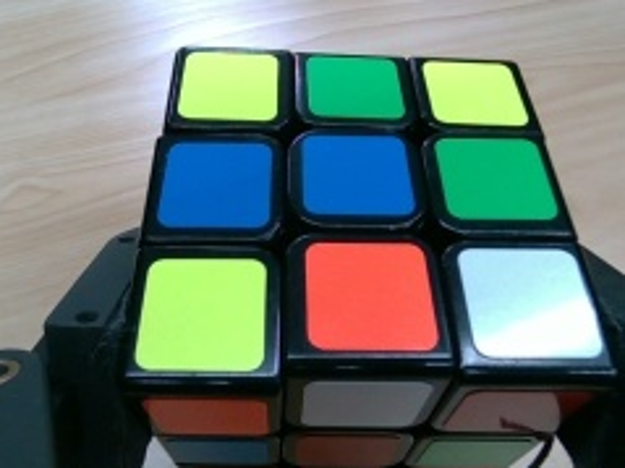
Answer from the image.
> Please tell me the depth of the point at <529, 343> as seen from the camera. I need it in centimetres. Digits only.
6.9
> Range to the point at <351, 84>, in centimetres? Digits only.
9.3
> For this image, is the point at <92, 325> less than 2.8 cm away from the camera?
no
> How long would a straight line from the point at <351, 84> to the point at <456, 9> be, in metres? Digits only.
0.201
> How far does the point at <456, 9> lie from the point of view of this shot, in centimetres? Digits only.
26.8
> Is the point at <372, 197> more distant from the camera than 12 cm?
no
